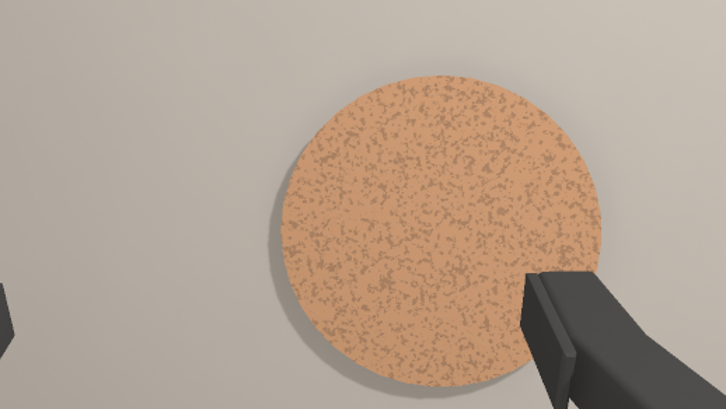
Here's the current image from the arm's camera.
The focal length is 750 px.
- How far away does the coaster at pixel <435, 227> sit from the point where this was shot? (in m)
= 0.22
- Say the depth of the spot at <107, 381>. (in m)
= 0.24
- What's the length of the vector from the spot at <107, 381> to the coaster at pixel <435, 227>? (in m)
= 0.12
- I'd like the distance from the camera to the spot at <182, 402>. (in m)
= 0.24
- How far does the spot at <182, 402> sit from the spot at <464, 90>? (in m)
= 0.13
